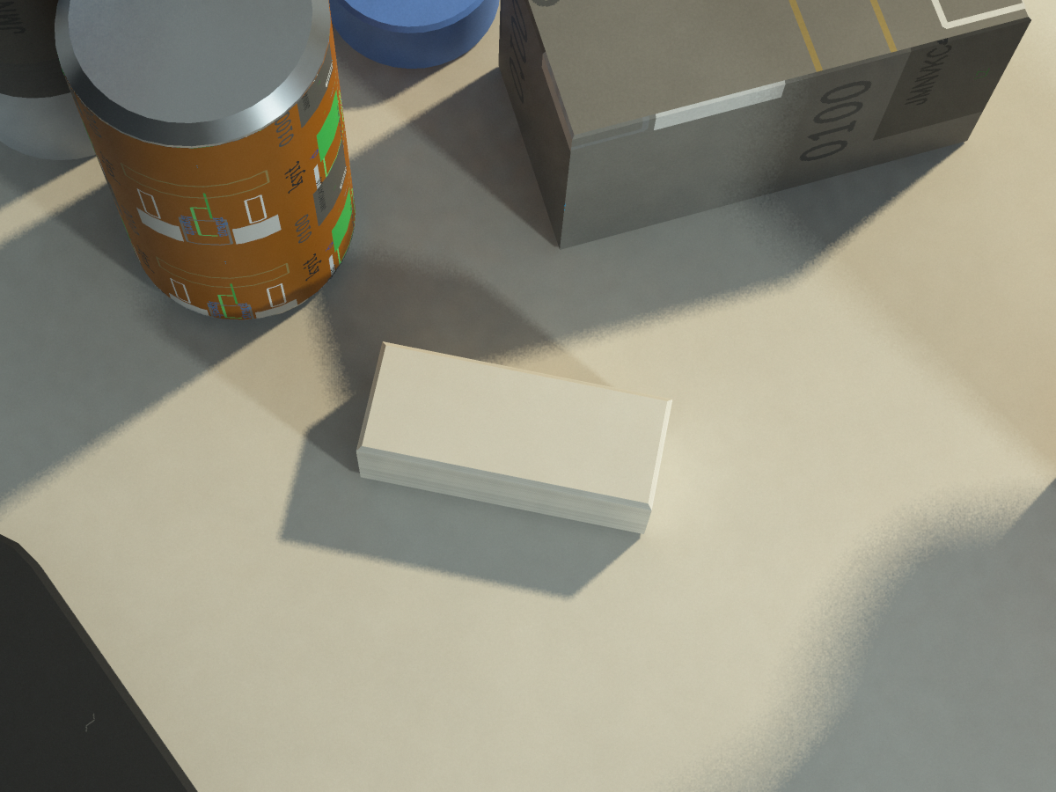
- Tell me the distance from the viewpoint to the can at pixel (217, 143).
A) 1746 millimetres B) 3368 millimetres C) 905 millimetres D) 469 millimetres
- D)
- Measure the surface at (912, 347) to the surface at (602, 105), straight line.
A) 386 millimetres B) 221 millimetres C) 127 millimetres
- C)
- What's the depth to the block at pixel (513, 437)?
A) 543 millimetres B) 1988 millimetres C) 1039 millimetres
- A)
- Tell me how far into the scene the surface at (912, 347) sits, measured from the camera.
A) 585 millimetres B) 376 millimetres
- A)
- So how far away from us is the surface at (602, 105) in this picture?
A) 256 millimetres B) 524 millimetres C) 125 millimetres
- B)
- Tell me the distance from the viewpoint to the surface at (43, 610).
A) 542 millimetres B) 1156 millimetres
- A)
